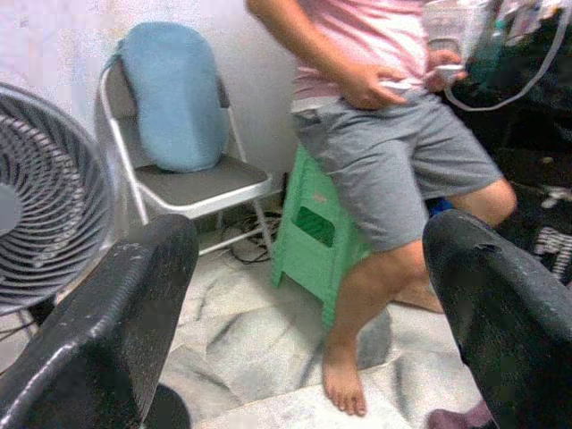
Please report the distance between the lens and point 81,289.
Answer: Approximately 6.3 cm.
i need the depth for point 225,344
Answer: Approximately 102.1 cm.
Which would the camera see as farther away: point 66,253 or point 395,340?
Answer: Point 395,340.
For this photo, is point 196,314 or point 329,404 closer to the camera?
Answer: Point 329,404.
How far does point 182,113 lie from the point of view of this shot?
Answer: Approximately 107.5 cm.
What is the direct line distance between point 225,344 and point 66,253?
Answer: Approximately 64.9 cm.
